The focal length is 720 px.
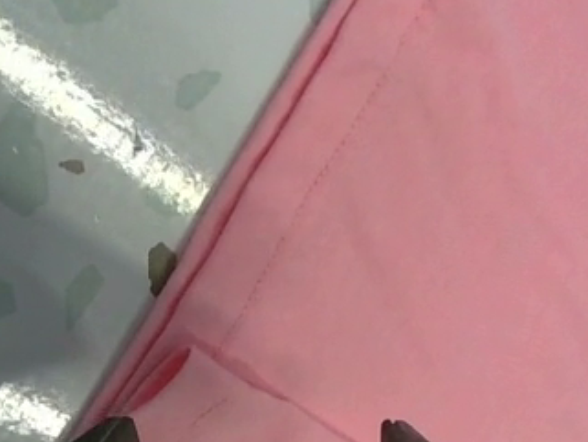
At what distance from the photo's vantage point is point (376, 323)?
0.205 metres

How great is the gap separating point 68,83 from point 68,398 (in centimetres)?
7.0

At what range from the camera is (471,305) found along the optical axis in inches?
8.83

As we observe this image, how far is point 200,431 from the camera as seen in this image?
18.2 centimetres

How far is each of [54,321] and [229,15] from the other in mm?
76

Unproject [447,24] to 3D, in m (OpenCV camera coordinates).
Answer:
(0.040, -0.050, 0.191)

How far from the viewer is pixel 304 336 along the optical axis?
0.632 ft

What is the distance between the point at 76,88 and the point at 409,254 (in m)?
0.103

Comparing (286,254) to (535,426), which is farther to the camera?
(535,426)

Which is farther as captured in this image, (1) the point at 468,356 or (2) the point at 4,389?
(1) the point at 468,356

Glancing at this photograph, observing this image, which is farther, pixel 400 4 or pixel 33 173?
pixel 400 4

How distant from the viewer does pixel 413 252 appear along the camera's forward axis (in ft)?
0.674

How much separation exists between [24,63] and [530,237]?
0.525ft

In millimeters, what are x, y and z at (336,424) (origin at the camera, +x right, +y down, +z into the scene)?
(13, 60, 207)

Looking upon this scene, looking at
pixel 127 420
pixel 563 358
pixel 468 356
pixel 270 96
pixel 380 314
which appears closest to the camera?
pixel 127 420

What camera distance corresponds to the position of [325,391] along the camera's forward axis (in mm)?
201

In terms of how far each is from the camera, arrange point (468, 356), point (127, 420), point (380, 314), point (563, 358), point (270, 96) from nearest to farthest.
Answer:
1. point (127, 420)
2. point (270, 96)
3. point (380, 314)
4. point (468, 356)
5. point (563, 358)

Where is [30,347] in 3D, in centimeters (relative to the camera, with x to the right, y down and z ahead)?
(-5.8, 2.8, 15.3)

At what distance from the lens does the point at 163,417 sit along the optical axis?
0.174m

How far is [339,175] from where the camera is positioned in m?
0.185

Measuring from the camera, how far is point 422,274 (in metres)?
0.209
